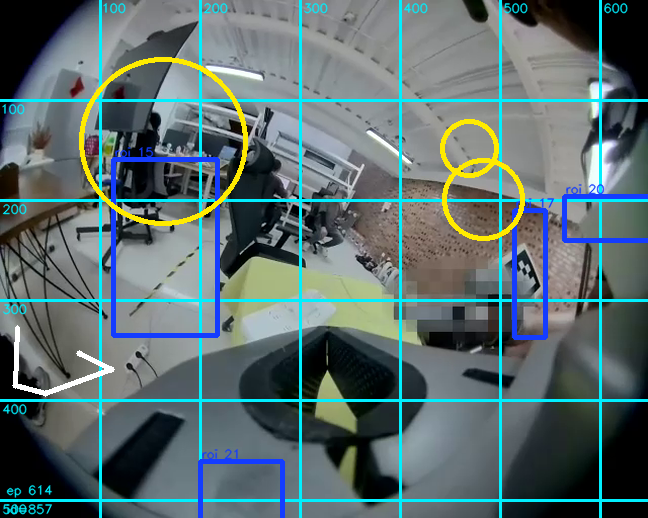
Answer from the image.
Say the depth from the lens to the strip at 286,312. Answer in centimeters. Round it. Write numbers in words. Thirty centimetres.
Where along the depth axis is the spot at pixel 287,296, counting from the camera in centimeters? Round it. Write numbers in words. Thirty-eight centimetres.
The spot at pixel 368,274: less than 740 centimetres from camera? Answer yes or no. Yes.
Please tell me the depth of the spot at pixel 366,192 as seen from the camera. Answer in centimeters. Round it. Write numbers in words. Five hundred eighteen centimetres.
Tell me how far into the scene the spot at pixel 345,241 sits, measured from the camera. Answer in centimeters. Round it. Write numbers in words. Four hundred seventy-two centimetres.
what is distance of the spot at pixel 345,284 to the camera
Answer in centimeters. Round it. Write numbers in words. Sixty centimetres.
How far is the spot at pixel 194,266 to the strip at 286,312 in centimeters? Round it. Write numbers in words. One hundred forty-one centimetres.
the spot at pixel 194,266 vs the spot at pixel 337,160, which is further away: The spot at pixel 337,160.
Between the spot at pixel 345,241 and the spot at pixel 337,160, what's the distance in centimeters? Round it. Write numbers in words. Two hundred forty-one centimetres.
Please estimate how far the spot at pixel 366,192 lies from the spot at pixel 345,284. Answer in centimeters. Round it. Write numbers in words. Five hundred thirty-five centimetres.
